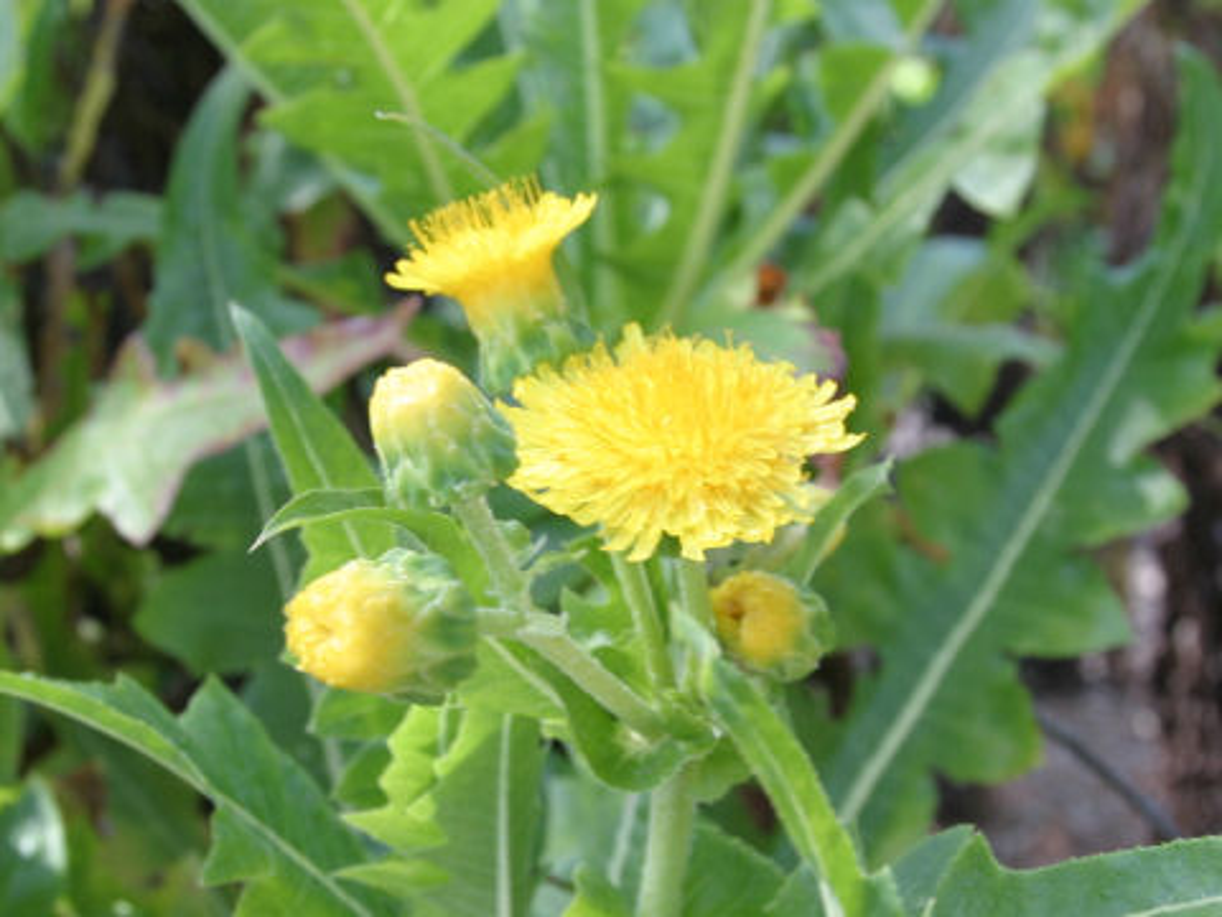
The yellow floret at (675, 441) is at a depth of 27.1 centimetres.
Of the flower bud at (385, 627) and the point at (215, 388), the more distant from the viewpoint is the point at (215, 388).
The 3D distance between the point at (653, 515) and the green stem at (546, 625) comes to 1.8 centimetres.
